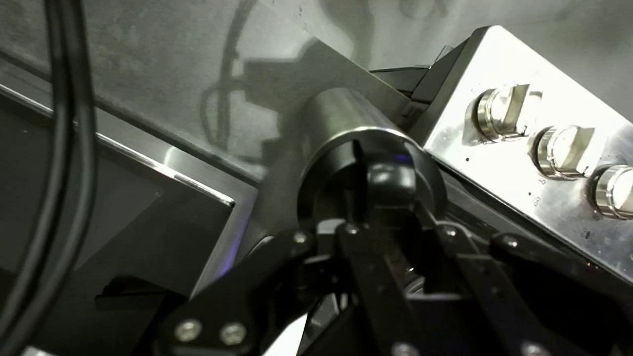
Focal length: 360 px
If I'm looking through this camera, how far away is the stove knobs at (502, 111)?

~306 millimetres

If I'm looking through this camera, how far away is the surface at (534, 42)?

~1348 millimetres

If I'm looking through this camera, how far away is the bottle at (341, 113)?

~225 millimetres

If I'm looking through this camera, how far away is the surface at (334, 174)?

~167 millimetres

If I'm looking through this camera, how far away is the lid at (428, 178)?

~175 millimetres

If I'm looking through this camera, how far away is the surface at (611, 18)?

~1334 millimetres

